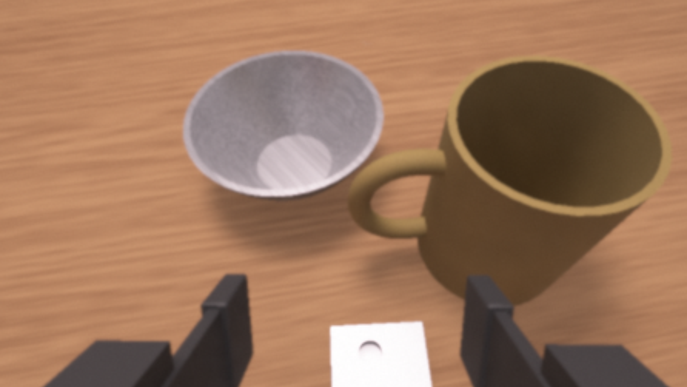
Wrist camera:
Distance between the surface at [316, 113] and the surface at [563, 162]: 138 millimetres
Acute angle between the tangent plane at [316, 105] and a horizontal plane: 53 deg
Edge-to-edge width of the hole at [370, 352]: 10 millimetres
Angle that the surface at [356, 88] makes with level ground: 64 deg
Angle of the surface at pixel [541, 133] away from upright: 0 deg
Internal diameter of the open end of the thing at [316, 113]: 96 millimetres
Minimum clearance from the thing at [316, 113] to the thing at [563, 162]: 13 millimetres
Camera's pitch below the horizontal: 55 deg
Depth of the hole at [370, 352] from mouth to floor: 8 millimetres
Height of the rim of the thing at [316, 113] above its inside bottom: 38 millimetres
